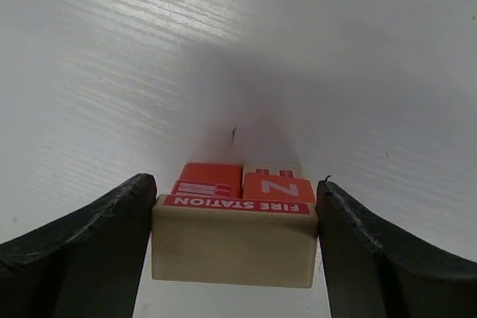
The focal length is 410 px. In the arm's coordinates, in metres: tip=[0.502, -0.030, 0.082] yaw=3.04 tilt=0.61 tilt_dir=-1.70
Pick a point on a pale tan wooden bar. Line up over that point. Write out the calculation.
Pale tan wooden bar: pixel (234, 249)
Spot straight below the gripper: (234, 187)
Gap right in the image ~ 0.000 m
Gap up in the image ~ -0.018 m
Image right, in the arm's axes = (cos(yaw), sin(yaw)) = (cos(3.04), sin(3.04)) = (-0.995, 0.101)
Image up, in the arm's axes = (-sin(yaw), cos(yaw)) = (-0.101, -0.995)
Move = gap right * image right + gap up * image up = 0.000 * (-0.995, 0.101) + (-0.018) * (-0.101, -0.995) = (0.002, 0.018) m
Goal = tip + move = (0.502, -0.030) + (0.002, 0.018) = (0.504, -0.012) m
Distance to move = sqrt(0.002**2 + 0.018**2) = 0.018 m
Lined up before the move (within 0.02 m)? 0.018 < 0.02, so yes
